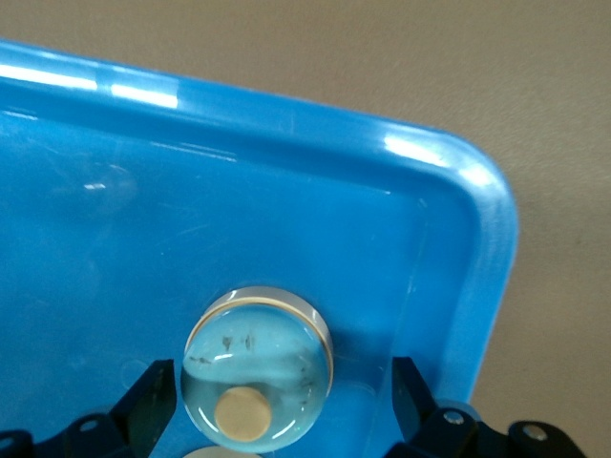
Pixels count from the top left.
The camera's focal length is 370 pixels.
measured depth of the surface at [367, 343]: 16.0 cm
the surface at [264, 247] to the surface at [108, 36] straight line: 10.7 cm
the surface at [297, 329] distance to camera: 13.5 cm
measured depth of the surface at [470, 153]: 11.8 cm
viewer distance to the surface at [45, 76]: 11.9 cm
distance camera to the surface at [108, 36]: 14.9 cm
